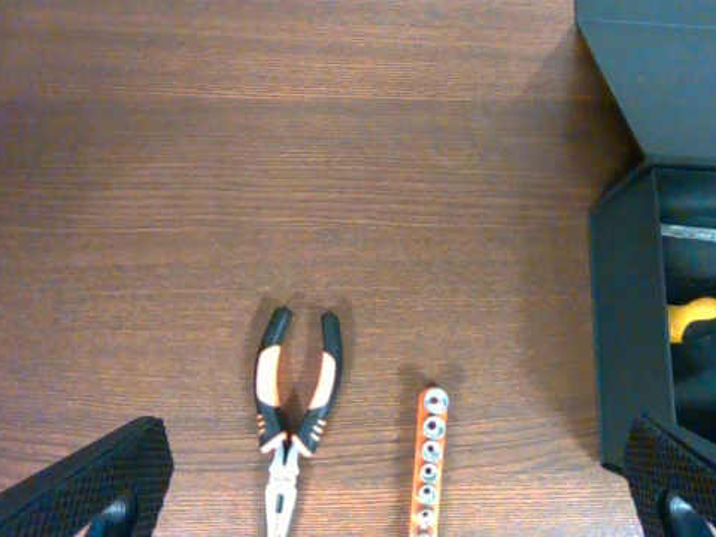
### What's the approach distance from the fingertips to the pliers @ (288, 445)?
154mm.

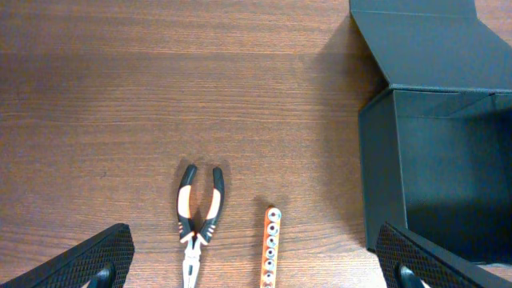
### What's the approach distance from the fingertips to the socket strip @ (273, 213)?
171mm.

